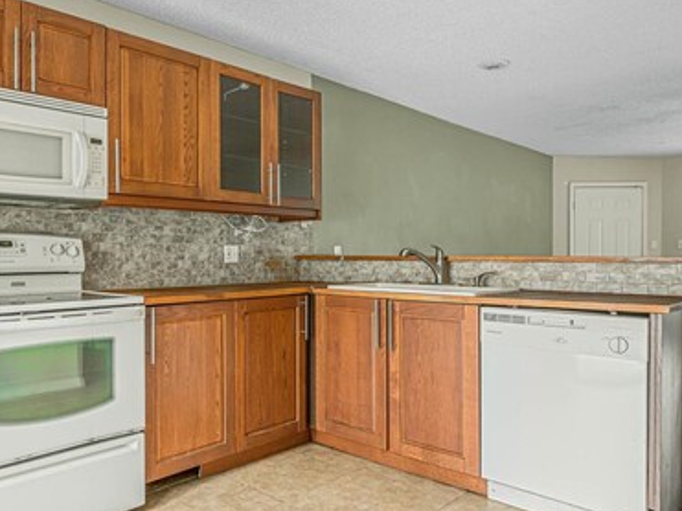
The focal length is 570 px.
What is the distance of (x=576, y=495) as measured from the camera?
7.86 feet

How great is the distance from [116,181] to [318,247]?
1.86m

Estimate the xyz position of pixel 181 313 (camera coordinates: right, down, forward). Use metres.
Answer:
(-0.73, 0.26, 2.52)

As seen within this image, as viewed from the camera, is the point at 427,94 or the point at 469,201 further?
the point at 469,201

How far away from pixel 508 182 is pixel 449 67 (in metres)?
3.12

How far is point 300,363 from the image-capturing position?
124 inches

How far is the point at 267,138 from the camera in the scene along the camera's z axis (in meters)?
3.26

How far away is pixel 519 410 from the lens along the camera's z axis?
2.52 m

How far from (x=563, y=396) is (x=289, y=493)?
1212 mm

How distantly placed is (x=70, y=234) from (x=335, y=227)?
82.5 inches

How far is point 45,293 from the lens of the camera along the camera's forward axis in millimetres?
2373

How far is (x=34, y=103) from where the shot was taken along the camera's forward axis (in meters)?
2.18

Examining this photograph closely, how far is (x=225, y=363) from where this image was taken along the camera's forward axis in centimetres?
272

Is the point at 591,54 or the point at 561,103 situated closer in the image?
the point at 591,54

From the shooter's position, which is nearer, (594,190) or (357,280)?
(357,280)

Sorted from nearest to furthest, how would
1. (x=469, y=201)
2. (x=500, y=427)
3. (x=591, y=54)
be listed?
(x=500, y=427) < (x=591, y=54) < (x=469, y=201)

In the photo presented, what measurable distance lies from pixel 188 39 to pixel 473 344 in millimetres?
2189

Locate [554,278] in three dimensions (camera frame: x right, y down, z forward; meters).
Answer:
(1.00, 0.11, 2.96)

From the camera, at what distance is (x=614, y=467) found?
230 cm

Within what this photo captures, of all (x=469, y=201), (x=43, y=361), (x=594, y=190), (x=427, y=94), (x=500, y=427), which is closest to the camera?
(x=43, y=361)

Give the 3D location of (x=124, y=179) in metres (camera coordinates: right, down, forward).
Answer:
(-1.00, -0.35, 2.52)

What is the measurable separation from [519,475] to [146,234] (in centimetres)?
209

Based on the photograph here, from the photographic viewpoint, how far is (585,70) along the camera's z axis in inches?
171
